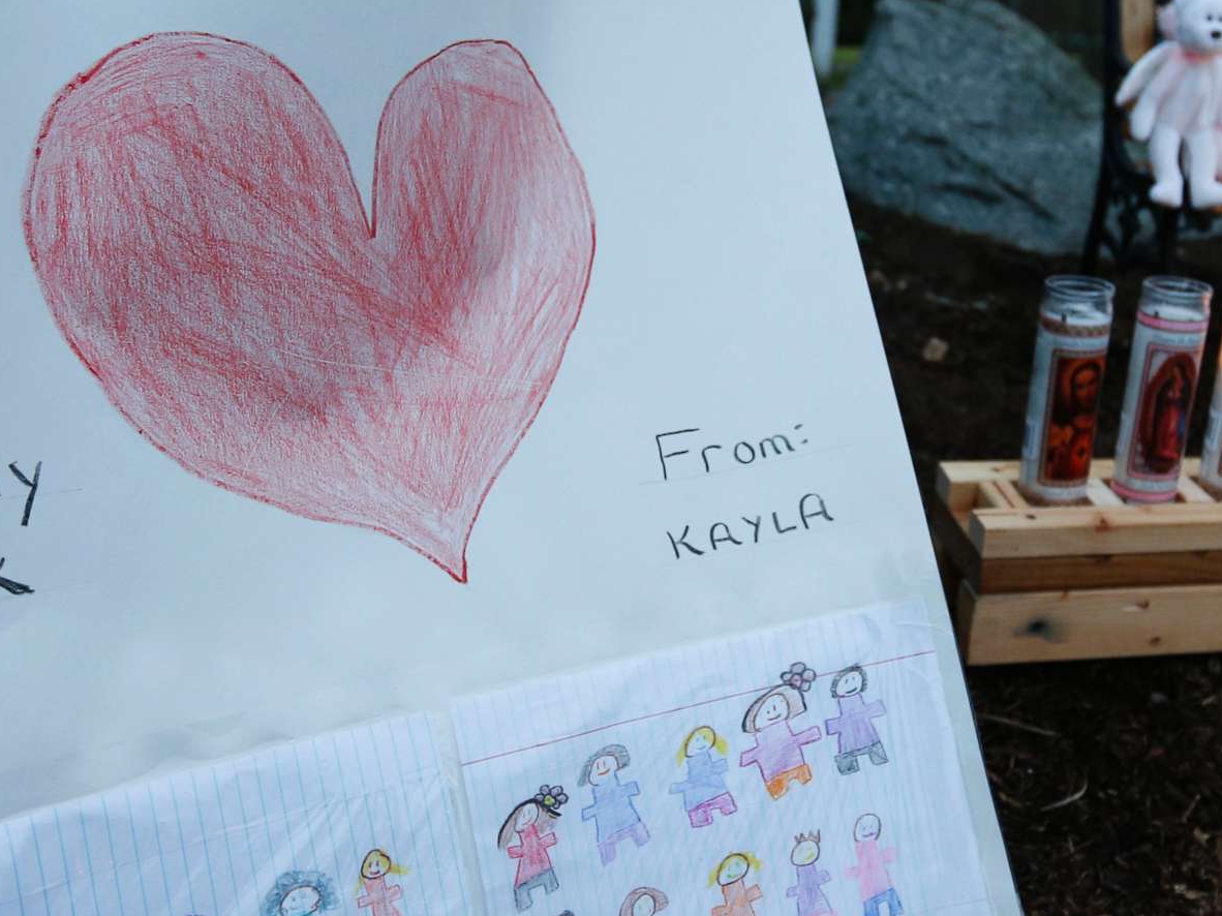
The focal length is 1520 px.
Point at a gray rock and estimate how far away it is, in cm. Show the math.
Location: (972, 124)
Edges: (861, 55), (1092, 200)
Apparent size = √((1092 − 861)² + (200 − 55)²) = 273 px
True size ≈ 43.1 cm
Distance = focal length × true size / apparent size = 1520 × 43.1 / 273 = 240.0 cm
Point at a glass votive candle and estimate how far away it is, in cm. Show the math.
Location: (1162, 387)
Edges: (1140, 501), (1181, 277)
Apparent size = √((1181 − 1140)² + (501 − 277)²) = 228 px
True size ≈ 18.4 cm
Distance = focal length × true size / apparent size = 1520 × 18.4 / 228 = 122.7 cm
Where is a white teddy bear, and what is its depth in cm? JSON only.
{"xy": [1194, 92], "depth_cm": 177.9}
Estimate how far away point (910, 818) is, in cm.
97.2
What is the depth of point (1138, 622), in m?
1.273
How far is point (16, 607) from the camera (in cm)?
79.3
